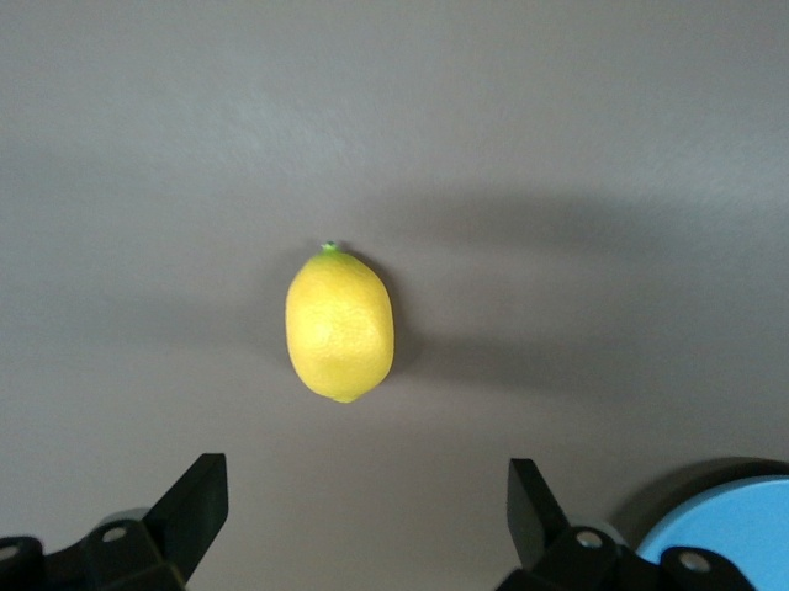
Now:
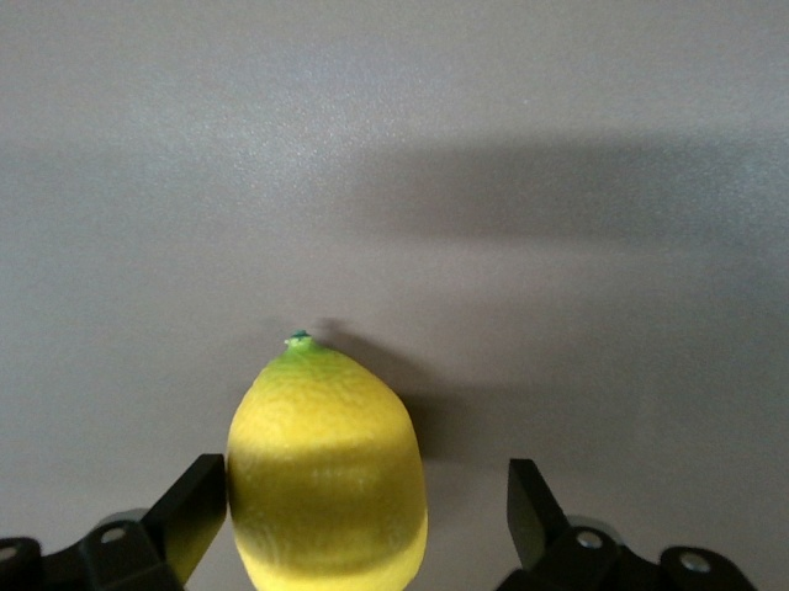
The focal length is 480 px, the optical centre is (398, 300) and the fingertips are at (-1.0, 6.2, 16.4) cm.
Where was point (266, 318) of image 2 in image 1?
[306, 238]
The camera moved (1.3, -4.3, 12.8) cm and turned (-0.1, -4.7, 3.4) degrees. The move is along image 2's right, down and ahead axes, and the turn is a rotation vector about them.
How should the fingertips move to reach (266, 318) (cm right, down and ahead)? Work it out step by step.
Same point in image 1: (306, 238)
Lens distortion: small
Corrected for the turn = (306, 238) rotated by (0.1, 4.7, -3.4) degrees = (343, 242)
Parallax in x = 343 - 266 = 77 px
Pixels from centre = 343 - 398 = -55 px
Depth = (focal length * move right - pixels from centre * move ahead) / parallax = (480 * 1.3 - (-55) * 12.8) / 77 = (624 - (-704)) / 77 = 1328 / 77 = 17.2 cm
Right of the camera = (x - centre x) * depth / focal length = (266 - 398) * 17.2 / 480 = -4.7 cm
Down from the camera = (y - centre y) * depth / focal length = (318 - 300) * 17.2 / 480 = 0.6 cm
From the fingertips = (right, down, depth) - fingertips = (-4.7, 0.6, 17.2) - (-1.0, 6.2, 16.4) = (-3.7, -5.6, 0.8) cm
Between the fingers? no
